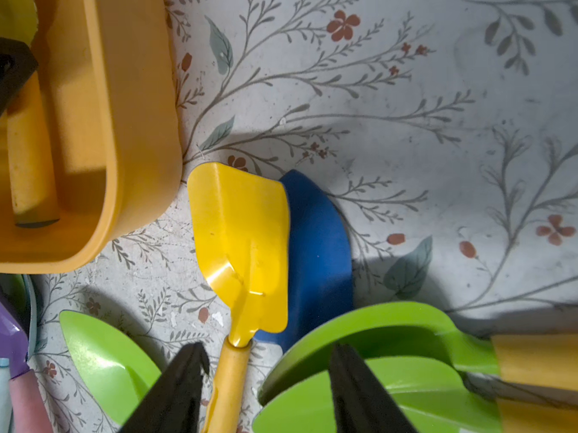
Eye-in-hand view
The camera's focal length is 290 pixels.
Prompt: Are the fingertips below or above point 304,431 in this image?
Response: Above

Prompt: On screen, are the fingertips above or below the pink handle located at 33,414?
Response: Above

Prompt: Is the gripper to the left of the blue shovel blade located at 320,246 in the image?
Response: Yep

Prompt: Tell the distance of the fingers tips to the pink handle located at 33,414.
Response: 28.2 centimeters

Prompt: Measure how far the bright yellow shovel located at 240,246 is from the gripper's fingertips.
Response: 8.2 centimeters

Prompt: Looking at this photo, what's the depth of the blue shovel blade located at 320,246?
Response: 16.0 centimeters

